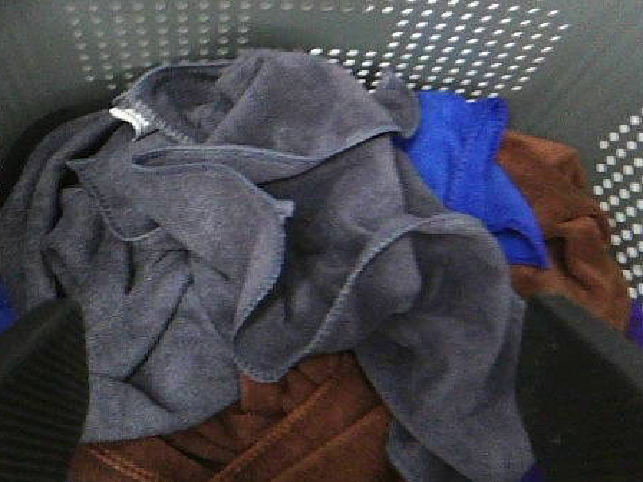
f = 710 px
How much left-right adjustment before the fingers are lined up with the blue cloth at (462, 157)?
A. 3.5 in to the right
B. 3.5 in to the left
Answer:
A. 3.5 in to the right
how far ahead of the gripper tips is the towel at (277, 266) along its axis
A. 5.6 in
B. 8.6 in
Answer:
A. 5.6 in
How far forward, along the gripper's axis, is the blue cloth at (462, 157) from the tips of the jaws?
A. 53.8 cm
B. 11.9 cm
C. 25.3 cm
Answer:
C. 25.3 cm
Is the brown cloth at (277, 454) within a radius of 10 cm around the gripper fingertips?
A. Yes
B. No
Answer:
B. No
